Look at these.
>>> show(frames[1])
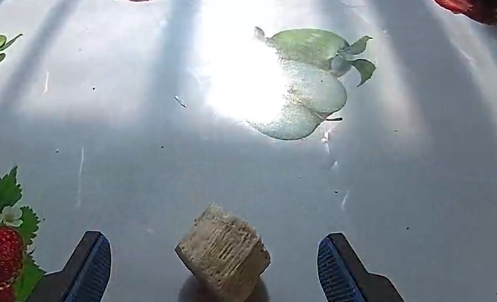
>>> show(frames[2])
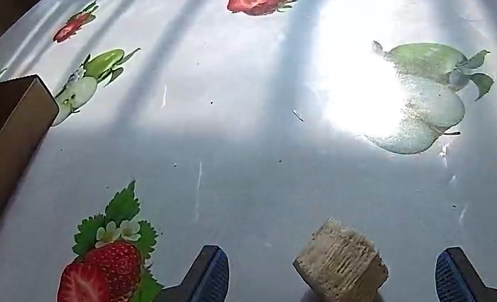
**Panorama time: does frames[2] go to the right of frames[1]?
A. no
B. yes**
A.

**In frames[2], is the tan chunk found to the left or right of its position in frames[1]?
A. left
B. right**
B.

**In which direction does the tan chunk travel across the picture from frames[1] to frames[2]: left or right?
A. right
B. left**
A.

